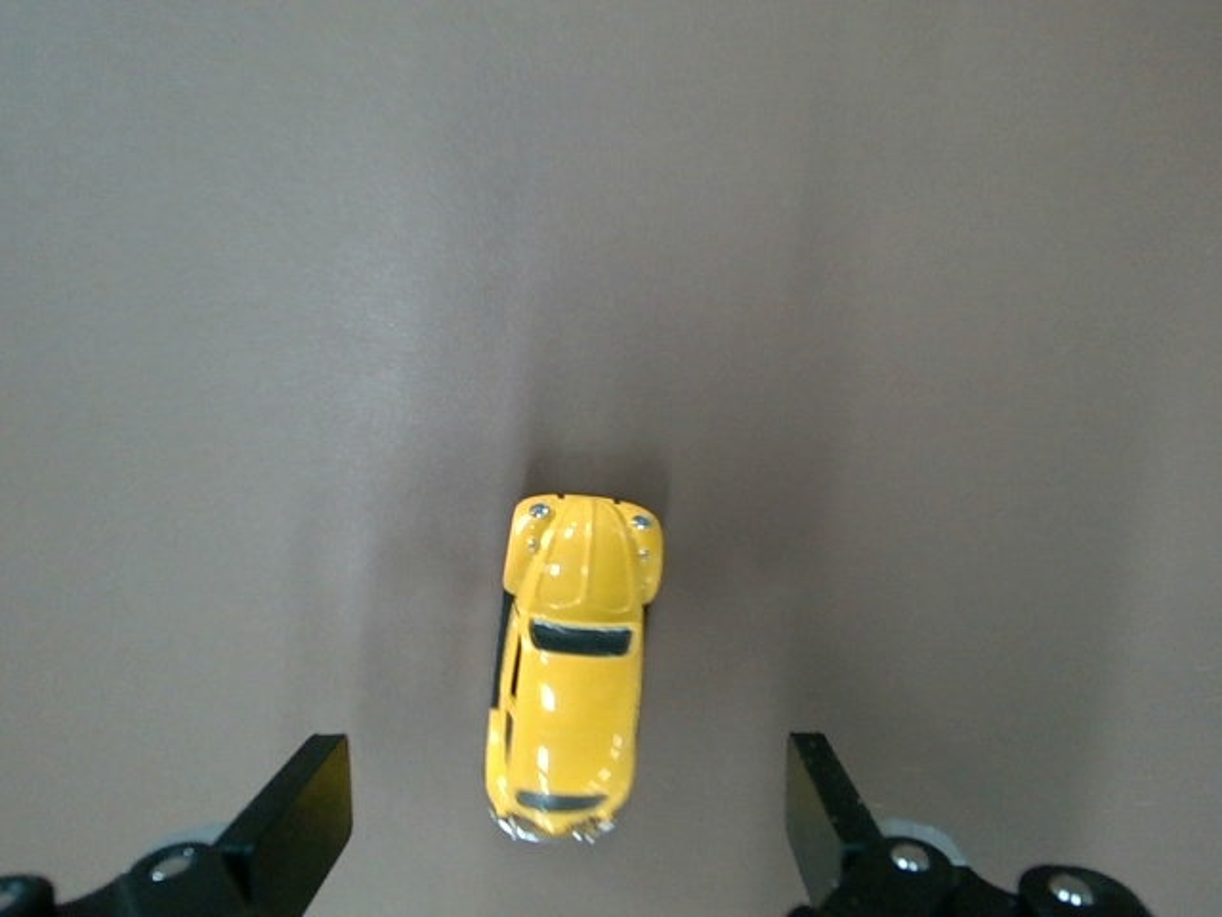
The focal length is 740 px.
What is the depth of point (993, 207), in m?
0.246
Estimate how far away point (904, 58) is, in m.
0.238
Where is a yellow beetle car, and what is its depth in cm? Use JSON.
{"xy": [583, 558], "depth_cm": 21.8}
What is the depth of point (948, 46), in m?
0.239
